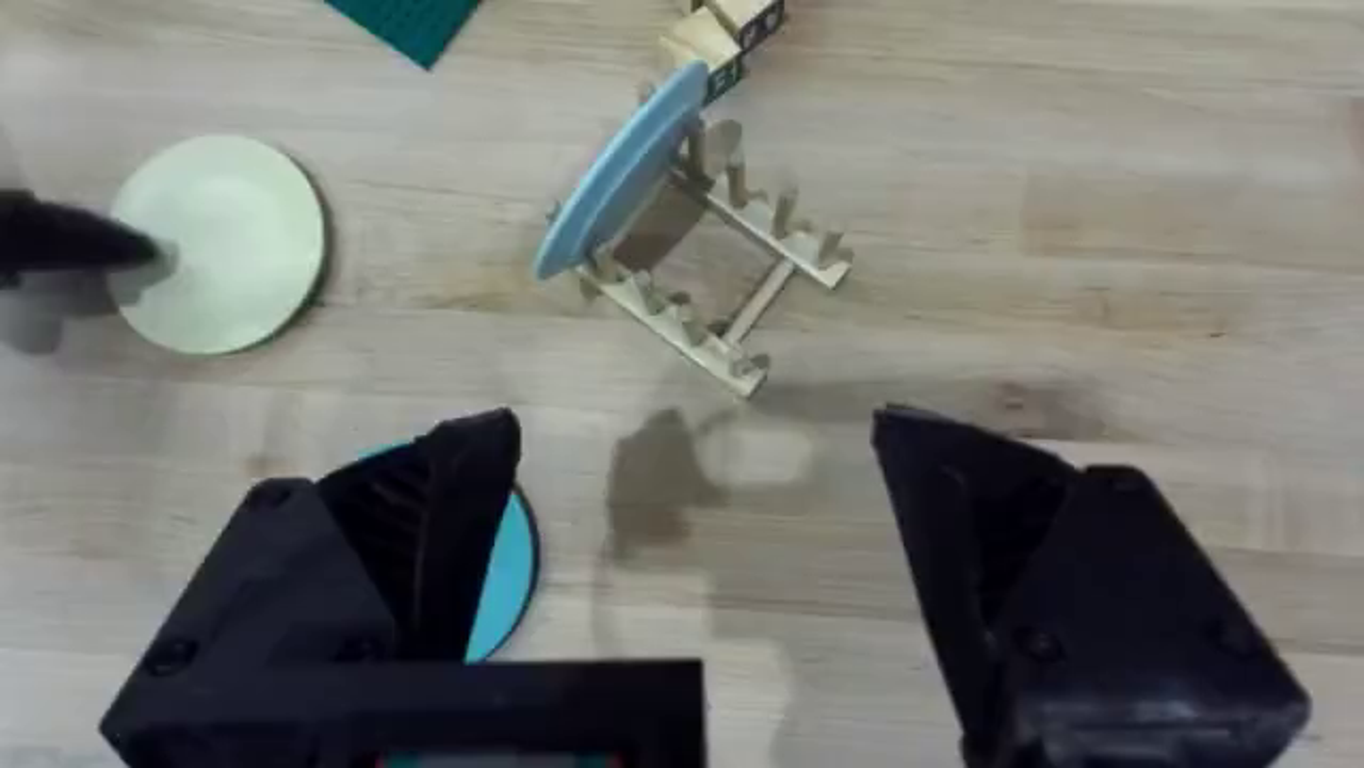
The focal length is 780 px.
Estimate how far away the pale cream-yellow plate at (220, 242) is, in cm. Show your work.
Real size: about 11.7 cm
Edges: (217, 135), (223, 352)
Size in pixels = sqrt((223 - 217)^2 + (352 - 135)^2) = 217 px
Distance from the camera = focal length * real size / size in pixels = 780 * 11.7 / 217 = 42.1 cm
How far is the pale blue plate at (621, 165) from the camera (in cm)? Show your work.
Real size: about 10.3 cm
Edges: (541, 279), (704, 74)
Size in pixels = sqrt((704 - 541)^2 + (279 - 74)^2) = 262 px
Distance from the camera = focal length * real size / size in pixels = 780 * 10.3 / 262 = 30.7 cm
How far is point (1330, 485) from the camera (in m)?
0.369
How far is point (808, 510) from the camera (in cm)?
37.8
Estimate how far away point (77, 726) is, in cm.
38.0
